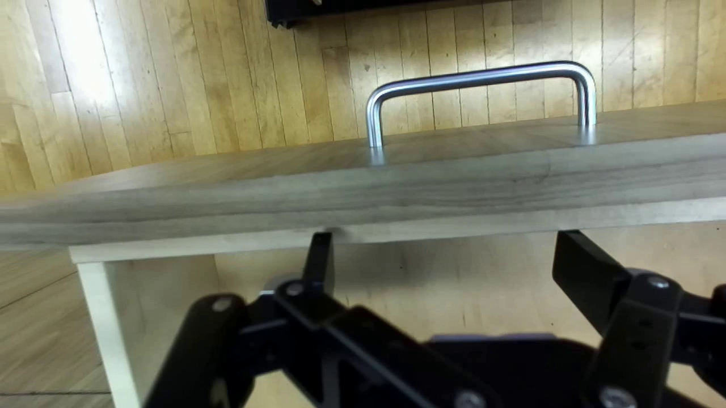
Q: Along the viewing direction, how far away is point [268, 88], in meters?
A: 0.92 meters, roughly.
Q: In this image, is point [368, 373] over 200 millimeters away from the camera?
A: No
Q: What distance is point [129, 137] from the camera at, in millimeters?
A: Around 999 millimeters.
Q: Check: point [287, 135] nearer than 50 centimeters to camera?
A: No
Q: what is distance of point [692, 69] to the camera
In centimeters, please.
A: The camera is 80 centimeters from point [692, 69].
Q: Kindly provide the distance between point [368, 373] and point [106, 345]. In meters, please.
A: Roughly 0.17 meters.
